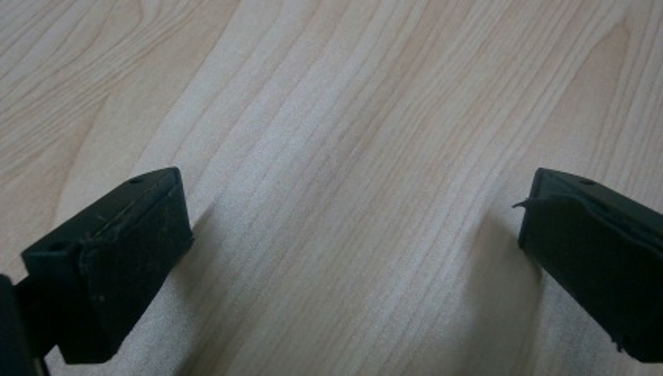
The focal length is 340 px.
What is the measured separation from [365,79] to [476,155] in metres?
0.045

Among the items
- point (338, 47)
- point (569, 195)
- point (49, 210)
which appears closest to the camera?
point (569, 195)

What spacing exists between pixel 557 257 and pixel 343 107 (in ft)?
0.240

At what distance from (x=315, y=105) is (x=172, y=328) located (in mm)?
77

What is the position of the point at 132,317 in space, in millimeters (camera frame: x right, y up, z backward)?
(-37, -24, -63)

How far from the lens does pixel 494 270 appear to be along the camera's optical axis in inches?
3.69

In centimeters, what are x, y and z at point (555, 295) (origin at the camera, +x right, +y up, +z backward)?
(6.1, -2.9, -9.1)

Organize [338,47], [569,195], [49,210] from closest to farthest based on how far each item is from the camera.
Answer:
1. [569,195]
2. [49,210]
3. [338,47]

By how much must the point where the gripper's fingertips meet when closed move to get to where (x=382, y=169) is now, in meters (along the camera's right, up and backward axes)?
(0.006, 0.008, 0.007)

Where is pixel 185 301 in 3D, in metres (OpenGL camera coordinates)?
(-0.039, -0.030, -0.089)

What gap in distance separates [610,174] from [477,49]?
0.060m

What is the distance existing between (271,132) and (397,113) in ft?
0.137

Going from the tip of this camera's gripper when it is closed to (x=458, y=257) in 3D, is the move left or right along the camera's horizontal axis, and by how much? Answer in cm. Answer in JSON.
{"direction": "right", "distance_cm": 2.6}

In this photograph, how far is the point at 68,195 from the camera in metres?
0.100

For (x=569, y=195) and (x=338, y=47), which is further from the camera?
(x=338, y=47)

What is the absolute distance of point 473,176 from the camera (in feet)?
0.342

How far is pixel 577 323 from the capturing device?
89 mm

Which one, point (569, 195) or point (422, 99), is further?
point (422, 99)

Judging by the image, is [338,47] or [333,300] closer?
[333,300]

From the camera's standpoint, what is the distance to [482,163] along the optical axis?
106mm

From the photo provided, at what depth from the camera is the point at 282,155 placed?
0.106m

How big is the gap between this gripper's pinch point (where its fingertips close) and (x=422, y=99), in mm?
38

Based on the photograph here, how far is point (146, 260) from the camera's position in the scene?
67 millimetres

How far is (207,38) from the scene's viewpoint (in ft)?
0.406

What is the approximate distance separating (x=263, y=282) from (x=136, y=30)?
10.5 cm

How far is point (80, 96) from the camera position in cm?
11.3

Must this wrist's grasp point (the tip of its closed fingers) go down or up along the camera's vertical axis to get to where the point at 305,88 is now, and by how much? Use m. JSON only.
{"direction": "up", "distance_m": 0.036}
